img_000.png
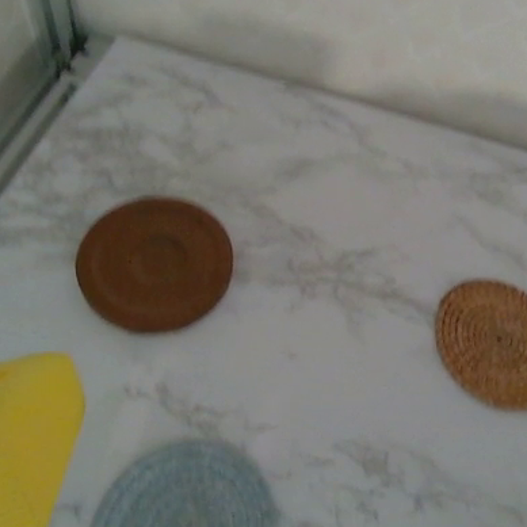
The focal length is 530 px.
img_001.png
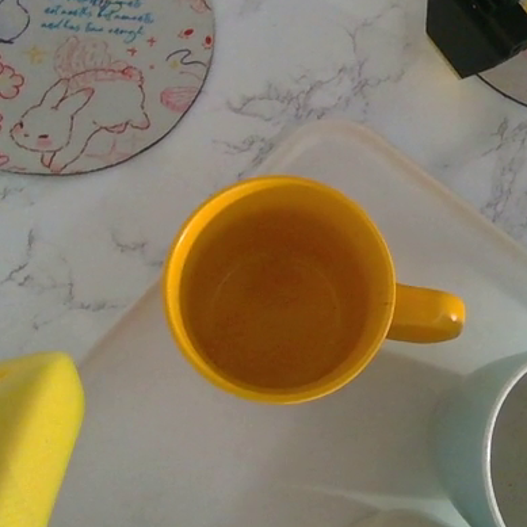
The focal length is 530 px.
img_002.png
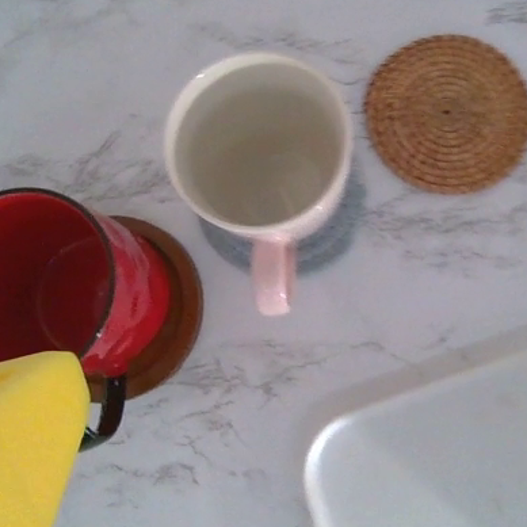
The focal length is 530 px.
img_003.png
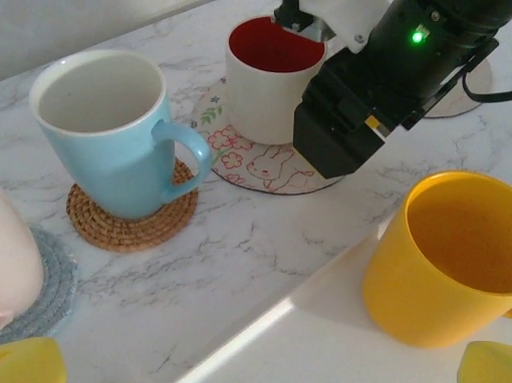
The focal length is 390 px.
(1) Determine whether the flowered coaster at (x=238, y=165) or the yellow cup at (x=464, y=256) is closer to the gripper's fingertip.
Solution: The yellow cup.
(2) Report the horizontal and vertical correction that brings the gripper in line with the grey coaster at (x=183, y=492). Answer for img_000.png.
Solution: Left: 96 mm, down: 219 mm.
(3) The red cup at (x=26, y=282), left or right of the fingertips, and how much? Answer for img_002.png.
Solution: Left: 178 mm.
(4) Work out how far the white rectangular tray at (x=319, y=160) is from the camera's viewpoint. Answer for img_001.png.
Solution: 306 mm.
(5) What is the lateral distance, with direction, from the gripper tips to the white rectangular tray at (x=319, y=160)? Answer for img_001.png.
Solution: Left: 18 mm.
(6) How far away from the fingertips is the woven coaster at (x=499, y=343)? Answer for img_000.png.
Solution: 346 mm.
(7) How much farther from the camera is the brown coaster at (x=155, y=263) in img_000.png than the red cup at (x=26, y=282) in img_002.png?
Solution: 95 mm.
